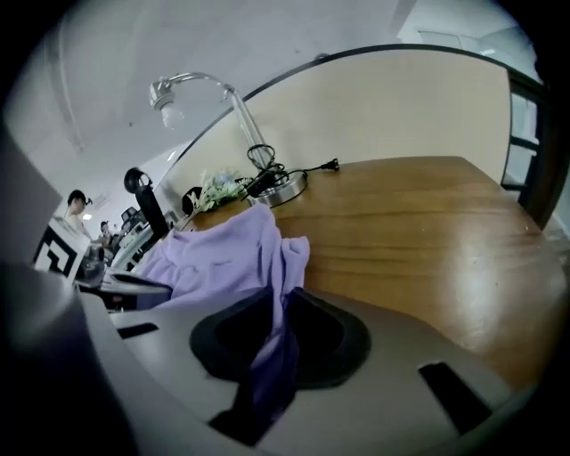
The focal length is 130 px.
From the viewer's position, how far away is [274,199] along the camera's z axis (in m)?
0.257

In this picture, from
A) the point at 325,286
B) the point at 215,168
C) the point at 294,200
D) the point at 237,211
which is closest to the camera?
the point at 325,286

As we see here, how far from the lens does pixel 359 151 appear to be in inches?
11.01

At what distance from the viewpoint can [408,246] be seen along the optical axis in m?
0.100

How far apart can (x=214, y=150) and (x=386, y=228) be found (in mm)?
579

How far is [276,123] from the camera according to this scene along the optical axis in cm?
31.4

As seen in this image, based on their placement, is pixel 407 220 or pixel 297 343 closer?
pixel 297 343

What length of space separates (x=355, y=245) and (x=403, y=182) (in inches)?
6.18

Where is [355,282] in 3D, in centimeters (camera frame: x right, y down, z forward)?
(6.0, 5.1, 9.9)

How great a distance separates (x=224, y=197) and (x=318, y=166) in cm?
28.7

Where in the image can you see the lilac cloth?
[223, 258]

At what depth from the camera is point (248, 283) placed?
0.124 meters

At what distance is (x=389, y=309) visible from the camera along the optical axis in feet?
0.234

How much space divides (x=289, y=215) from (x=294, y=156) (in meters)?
0.220

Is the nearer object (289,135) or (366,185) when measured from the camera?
(366,185)

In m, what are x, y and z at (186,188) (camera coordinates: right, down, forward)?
(-0.602, -0.207, 0.711)

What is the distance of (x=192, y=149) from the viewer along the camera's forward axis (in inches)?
19.34

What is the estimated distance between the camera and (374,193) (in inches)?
7.08
